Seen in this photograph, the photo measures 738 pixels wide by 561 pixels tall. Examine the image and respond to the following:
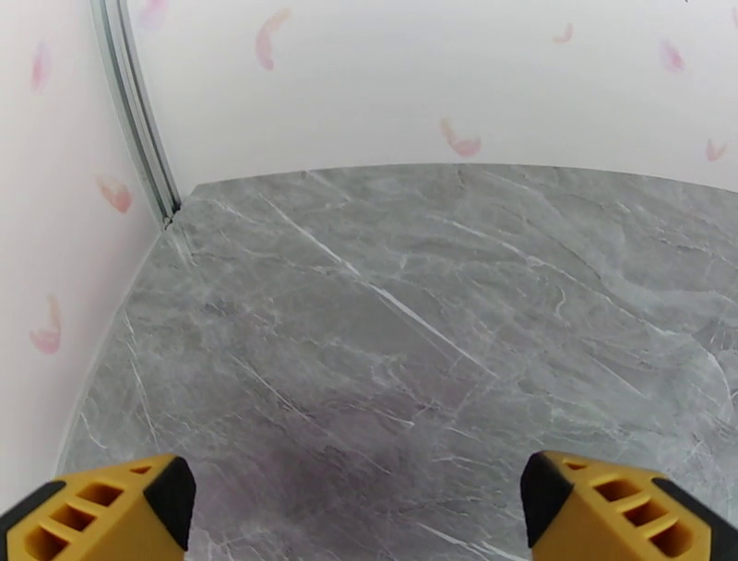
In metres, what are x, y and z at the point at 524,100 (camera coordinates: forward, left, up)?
(0.400, -0.202, 0.235)

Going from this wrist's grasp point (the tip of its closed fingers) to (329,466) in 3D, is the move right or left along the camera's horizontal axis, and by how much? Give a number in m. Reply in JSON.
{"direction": "left", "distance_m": 0.021}

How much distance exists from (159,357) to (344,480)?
0.184 meters

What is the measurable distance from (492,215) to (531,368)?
187 millimetres

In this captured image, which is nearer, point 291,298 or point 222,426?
point 222,426

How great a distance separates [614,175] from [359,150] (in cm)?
36.6

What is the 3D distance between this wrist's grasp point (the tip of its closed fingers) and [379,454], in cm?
14.2

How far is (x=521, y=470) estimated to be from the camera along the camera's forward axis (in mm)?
202

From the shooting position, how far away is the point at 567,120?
16.12 inches

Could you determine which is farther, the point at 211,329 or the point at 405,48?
the point at 405,48

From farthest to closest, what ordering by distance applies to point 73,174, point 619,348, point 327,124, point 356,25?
point 327,124
point 356,25
point 73,174
point 619,348

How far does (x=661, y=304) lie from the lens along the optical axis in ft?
0.907

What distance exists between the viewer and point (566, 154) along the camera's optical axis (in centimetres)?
44.4

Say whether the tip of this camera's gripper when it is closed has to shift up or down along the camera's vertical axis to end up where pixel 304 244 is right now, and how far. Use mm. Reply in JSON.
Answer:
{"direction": "up", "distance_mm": 93}

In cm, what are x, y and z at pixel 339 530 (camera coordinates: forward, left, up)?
(18.9, 1.2, -13.5)

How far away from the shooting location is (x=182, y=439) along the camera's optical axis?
0.767ft

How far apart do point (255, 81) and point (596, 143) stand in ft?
1.479

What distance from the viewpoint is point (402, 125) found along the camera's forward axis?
43.7 centimetres

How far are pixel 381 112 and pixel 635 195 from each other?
1.168 feet

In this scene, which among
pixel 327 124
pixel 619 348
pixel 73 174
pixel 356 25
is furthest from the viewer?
pixel 327 124

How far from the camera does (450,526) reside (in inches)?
7.25

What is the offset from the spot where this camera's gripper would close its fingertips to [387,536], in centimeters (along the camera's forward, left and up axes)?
(9.4, -1.3, -8.9)

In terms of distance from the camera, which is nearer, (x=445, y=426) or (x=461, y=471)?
(x=461, y=471)

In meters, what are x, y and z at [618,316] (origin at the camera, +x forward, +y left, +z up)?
(0.274, -0.221, -0.022)

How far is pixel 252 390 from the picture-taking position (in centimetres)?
26.1

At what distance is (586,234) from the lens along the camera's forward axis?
0.352 m

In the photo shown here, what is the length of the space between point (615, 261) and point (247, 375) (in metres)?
0.352
